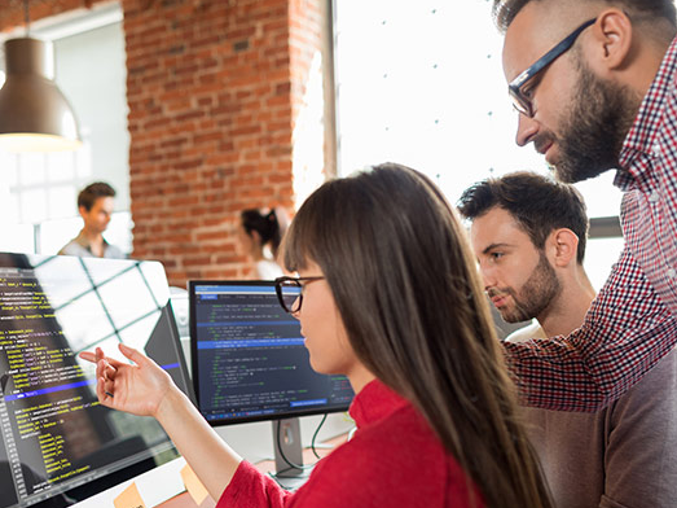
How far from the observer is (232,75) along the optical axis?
14.7 ft

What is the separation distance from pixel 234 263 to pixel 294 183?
651 mm

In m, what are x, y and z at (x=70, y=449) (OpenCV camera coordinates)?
(-0.39, 0.28, 1.07)

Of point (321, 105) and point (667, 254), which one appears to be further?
point (321, 105)

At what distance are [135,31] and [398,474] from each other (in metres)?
4.73

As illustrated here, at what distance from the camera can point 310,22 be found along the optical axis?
4.41 metres

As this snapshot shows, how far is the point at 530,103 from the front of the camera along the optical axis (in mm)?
1178

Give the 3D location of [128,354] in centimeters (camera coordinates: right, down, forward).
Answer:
(-32, 15, 113)

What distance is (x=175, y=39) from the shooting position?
4.72 meters

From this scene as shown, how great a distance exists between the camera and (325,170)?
4.50m

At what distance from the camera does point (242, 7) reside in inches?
174

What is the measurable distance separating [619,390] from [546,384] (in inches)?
5.2

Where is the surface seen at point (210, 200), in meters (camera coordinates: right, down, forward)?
(-0.80, -0.34, 4.59)

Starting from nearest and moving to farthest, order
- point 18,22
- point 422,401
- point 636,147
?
1. point 422,401
2. point 636,147
3. point 18,22

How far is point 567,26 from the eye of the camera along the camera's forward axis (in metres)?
1.13

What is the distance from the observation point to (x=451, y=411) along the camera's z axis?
2.59 feet

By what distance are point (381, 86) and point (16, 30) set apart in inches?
124

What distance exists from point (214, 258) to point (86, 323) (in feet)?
11.2

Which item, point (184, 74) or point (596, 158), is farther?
point (184, 74)

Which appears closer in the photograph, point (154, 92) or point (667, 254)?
point (667, 254)

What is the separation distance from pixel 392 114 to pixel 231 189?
109cm

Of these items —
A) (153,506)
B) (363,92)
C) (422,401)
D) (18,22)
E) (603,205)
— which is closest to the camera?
(422,401)

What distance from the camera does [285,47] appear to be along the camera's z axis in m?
4.26
